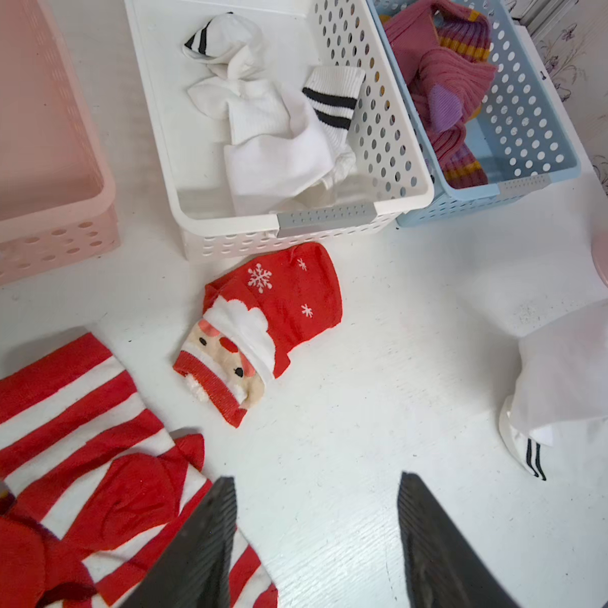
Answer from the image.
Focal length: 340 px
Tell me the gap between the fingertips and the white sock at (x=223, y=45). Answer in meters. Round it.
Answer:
0.38 meters
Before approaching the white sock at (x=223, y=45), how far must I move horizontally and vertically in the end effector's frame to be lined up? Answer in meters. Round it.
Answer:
left 0.09 meters and up 0.15 meters
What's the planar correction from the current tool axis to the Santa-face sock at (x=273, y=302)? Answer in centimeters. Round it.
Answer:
left 4 centimeters and down 4 centimeters
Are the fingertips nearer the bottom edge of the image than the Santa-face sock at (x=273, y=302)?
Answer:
yes
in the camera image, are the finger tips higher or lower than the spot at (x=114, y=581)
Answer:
higher
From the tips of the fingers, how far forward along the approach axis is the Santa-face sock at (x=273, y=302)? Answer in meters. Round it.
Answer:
0.19 meters
